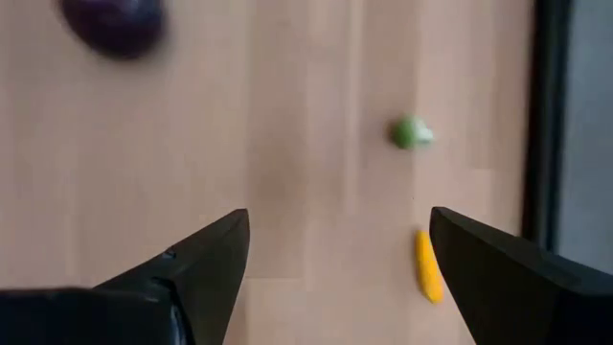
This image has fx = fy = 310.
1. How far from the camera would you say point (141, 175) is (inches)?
about 9.9 in
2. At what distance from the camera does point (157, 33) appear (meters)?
about 0.222 m
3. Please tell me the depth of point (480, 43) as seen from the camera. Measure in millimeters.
about 263 mm
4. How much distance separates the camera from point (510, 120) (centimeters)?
about 26.7 cm
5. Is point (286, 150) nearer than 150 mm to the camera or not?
no
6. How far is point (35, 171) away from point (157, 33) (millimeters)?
about 149 mm
